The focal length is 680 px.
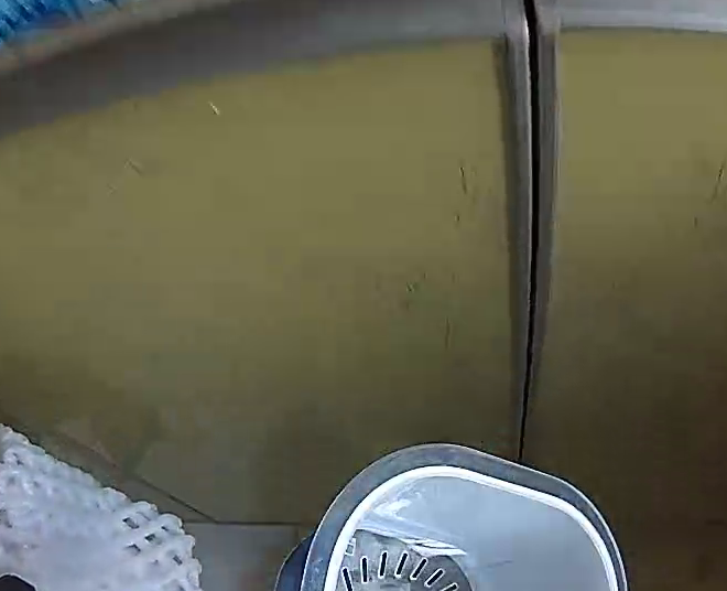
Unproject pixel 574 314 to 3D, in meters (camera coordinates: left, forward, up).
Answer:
(-0.083, 0.262, -0.005)

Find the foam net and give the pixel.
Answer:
(80, 586)

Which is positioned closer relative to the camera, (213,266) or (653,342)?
(213,266)

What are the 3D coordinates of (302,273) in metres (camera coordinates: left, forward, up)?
(0.022, 0.245, 0.008)

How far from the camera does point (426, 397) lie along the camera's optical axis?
1.153 feet

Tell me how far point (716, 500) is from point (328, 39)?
548 mm

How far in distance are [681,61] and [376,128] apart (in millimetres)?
81

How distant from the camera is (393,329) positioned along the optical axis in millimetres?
284

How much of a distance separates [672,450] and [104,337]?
350mm

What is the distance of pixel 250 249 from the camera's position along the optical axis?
23.1 centimetres

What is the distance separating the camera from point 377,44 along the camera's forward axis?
0.15 meters

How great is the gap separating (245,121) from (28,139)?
61 millimetres

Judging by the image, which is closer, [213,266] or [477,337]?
[213,266]

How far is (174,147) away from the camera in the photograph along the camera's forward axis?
18.3 cm

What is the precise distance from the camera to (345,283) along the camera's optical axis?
0.25m

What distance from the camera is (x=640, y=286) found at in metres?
0.24

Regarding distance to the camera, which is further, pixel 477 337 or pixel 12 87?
pixel 477 337

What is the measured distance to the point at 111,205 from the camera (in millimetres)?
205
